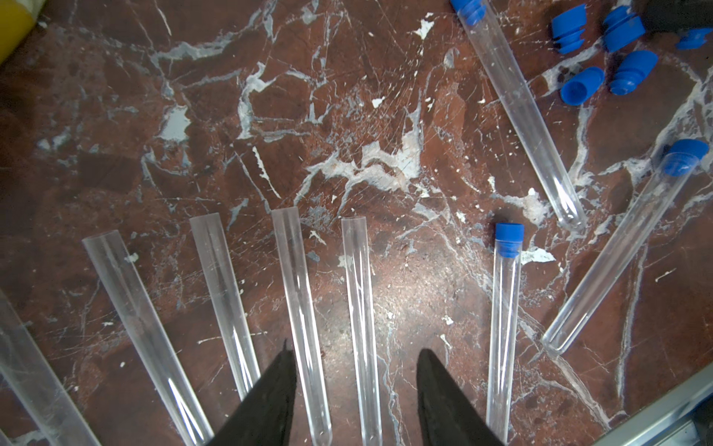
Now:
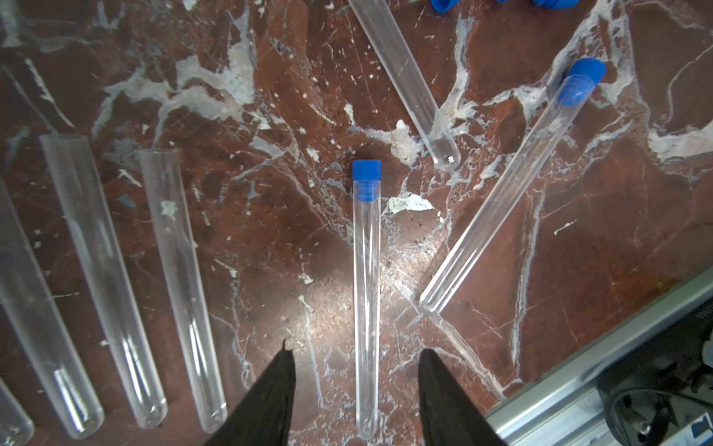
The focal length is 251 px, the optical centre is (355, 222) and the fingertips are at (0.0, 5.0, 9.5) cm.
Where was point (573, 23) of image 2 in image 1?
[673, 107]
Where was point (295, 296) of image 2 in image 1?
[438, 335]
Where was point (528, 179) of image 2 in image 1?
[642, 238]
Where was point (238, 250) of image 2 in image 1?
[396, 296]
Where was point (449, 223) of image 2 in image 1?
[568, 272]
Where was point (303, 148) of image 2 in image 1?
[454, 212]
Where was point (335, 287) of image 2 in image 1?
[471, 327]
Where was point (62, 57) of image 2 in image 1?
[279, 145]
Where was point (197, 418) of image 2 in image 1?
[360, 441]
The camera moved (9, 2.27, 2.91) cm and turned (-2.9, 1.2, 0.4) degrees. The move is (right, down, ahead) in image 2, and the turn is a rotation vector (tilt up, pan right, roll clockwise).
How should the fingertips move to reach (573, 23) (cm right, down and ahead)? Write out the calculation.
In image 1: (673, 107)
Lens distortion: small
Corrected for the turn = (673, 107) rotated by (2.9, -1.2, -0.4) degrees = (666, 92)
Shift in x = 666 - 573 = 93 px
Pixels from centre = 666 - 355 = 311 px
Depth = (focal length · move right - pixels from centre · move ahead) / shift = (251 · 9 - 311 · 2.91) / 93 = (2259 - 905.01) / 93 = 1353.99 / 93 = 14.6 cm
Right of the camera ≈ 12.7 cm
Down from the camera ≈ -10.9 cm
Offset = (right, down, depth) - fingertips = (12.7, -10.9, 14.6) - (0.0, 5.0, 9.5) = (12.7, -15.9, 5.1) cm
Between the fingers? no
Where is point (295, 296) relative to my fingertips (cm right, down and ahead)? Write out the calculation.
In image 1: (438, 335)
Lens distortion: small
Corrected for the turn = (438, 335) rotated by (2.9, -1.2, -0.4) degrees = (431, 319)
Shift in x = 431 - 295 = 136 px
Pixels from centre = 431 - 355 = 76 px
Depth = (focal length · move right - pixels from centre · move ahead) / shift = (251 · 9 - 76 · 2.91) / 136 = (2259 - 221.16) / 136 = 2037.84 / 136 = 15.0 cm
Right of the camera ≈ -3.6 cm
Down from the camera ≈ 4.2 cm
Offset = (right, down, depth) - fingertips = (-3.6, 4.2, 15.0) - (0.0, 5.0, 9.5) = (-3.6, -0.8, 5.5) cm
Between the fingers? no
